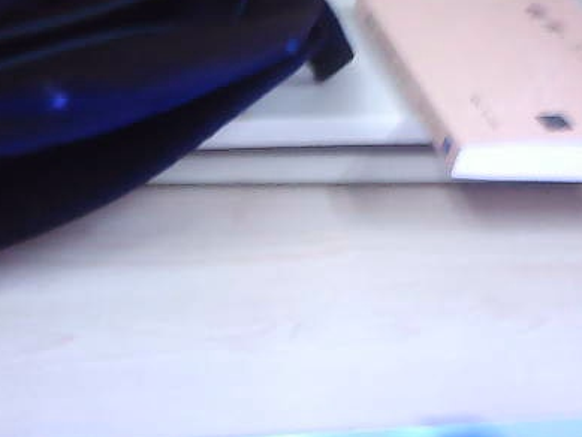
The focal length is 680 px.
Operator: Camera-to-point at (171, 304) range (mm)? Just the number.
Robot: 325
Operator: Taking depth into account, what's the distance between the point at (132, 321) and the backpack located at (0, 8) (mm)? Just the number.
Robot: 149
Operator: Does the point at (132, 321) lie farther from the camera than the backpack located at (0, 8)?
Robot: yes
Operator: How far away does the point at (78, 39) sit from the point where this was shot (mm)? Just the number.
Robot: 247
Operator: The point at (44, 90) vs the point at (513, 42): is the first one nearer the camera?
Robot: yes
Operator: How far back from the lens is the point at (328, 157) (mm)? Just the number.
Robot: 397
